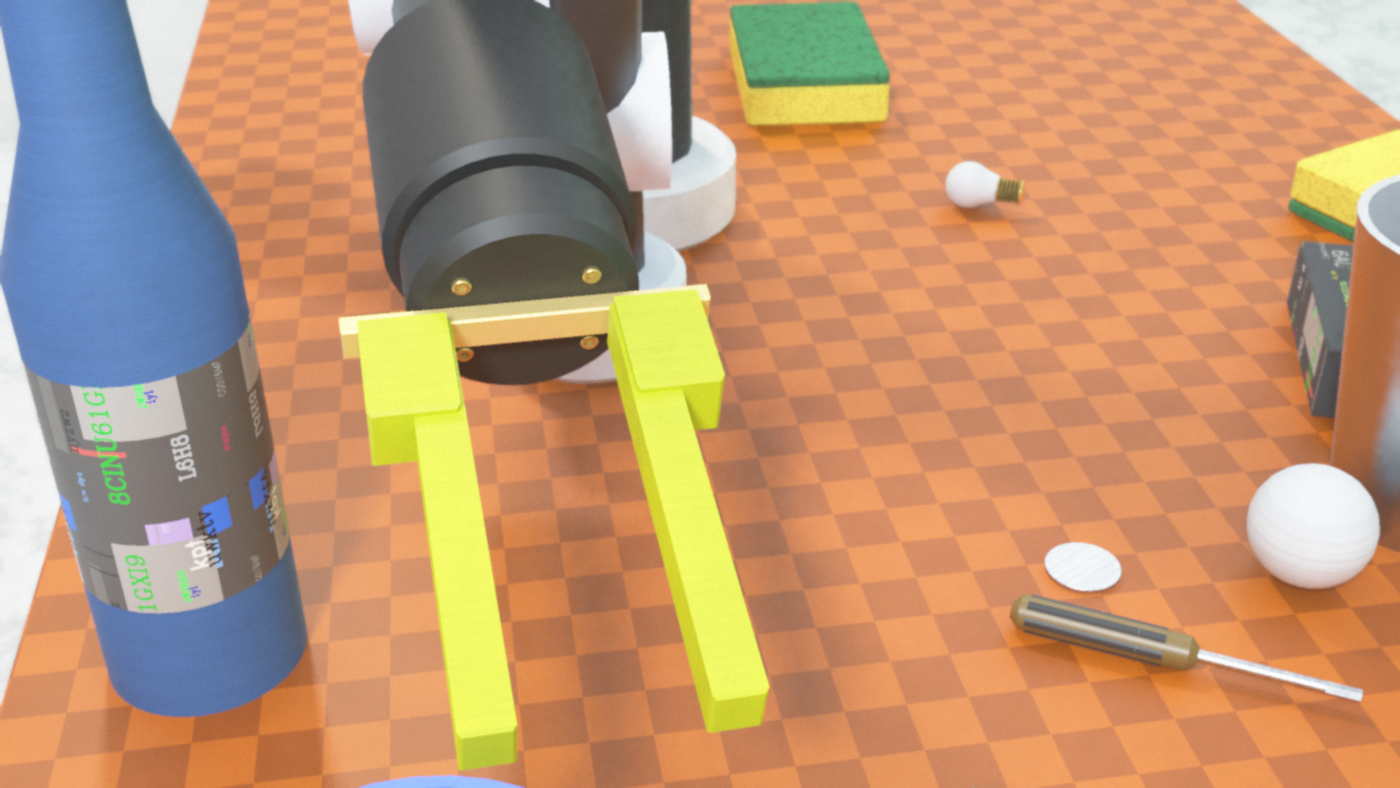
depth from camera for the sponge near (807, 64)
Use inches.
32.8 inches
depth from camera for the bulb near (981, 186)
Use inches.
29.0 inches
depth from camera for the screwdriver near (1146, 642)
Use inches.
18.9 inches
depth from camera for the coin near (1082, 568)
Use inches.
20.5 inches
